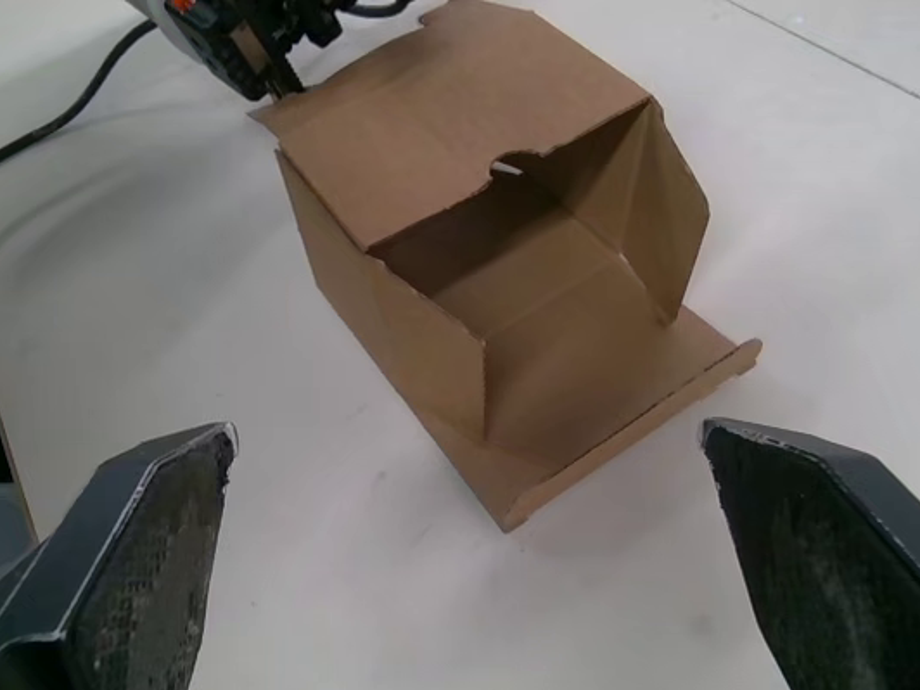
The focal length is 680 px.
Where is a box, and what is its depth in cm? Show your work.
Pixel: (564, 324)
Opposite edges: (386, 45), (649, 431)
Span in pixels = √((649 − 386)² + (431 − 45)²) = 467 px
True span ≈ 16.3 cm
Depth = focal length × true span ÷ span in pixels = 680 × 16.3 ÷ 467 = 23.7 cm
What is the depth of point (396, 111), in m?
0.223
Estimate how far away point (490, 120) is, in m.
0.212
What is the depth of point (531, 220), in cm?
28.5
